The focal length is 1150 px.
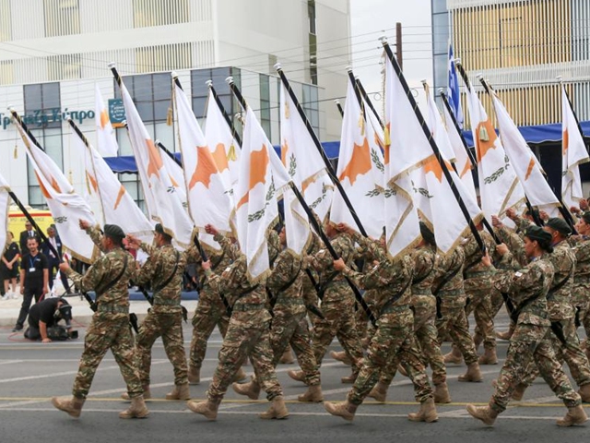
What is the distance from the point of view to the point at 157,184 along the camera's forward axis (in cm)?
1452

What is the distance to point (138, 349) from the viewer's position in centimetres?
1222

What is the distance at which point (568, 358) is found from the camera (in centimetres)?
1059

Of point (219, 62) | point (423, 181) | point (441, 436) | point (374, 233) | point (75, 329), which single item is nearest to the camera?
point (441, 436)

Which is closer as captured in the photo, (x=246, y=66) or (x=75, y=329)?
(x=75, y=329)

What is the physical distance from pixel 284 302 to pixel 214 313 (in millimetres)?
1737

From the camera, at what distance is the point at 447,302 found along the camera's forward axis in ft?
41.9

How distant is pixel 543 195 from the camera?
1574 cm

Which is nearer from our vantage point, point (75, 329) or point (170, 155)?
point (170, 155)

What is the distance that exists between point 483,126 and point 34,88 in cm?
5215

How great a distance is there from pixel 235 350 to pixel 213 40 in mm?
53563

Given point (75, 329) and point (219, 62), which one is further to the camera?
point (219, 62)

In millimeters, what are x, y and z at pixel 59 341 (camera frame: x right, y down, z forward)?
(-3934, 1994, 19217)

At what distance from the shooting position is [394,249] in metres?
10.4

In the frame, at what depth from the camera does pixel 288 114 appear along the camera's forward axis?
13801 mm

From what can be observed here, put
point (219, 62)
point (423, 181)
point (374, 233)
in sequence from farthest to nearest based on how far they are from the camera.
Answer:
1. point (219, 62)
2. point (374, 233)
3. point (423, 181)

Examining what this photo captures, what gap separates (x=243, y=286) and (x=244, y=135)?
1.66 meters

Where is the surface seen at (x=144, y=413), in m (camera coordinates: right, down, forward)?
(-1.46, 1.85, 11.10)

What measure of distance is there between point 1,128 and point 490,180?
5310cm

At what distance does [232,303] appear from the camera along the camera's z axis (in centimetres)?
1112

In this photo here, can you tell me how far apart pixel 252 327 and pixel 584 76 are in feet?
122

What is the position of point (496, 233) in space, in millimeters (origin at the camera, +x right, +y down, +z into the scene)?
(2490, 142, 14120)

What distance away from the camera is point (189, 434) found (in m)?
10.2
